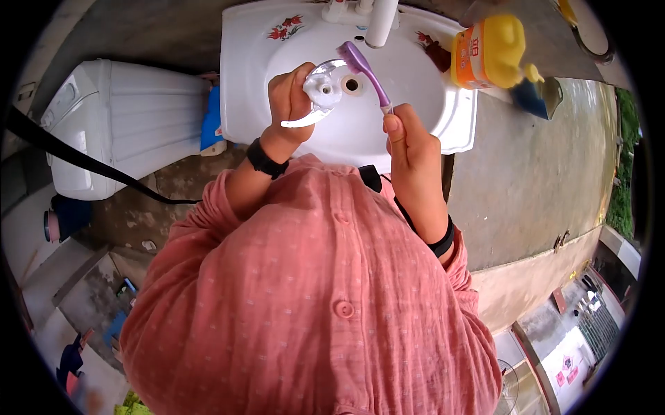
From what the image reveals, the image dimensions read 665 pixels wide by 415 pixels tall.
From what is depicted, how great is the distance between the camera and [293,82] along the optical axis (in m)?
0.178

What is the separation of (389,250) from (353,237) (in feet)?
0.127

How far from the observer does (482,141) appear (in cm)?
103.2

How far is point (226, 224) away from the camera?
0.262 metres

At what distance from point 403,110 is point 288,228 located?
6.14 inches

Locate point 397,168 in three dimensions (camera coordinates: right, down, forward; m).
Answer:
(0.073, -0.026, 0.199)

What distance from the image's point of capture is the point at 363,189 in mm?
255

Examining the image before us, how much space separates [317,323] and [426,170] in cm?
16.4

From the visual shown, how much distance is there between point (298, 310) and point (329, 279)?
0.123 ft

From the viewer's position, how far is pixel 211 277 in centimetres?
15.6

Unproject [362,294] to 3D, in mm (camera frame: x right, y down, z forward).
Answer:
(32, 84, 161)

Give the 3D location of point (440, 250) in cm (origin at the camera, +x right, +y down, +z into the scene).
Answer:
(14.2, 6.9, 22.6)

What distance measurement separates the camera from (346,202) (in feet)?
0.803

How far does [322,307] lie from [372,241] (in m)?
0.082

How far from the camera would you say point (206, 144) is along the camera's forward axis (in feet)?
2.751

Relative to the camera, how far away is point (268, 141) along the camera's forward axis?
24.8cm

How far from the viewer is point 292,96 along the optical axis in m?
0.183
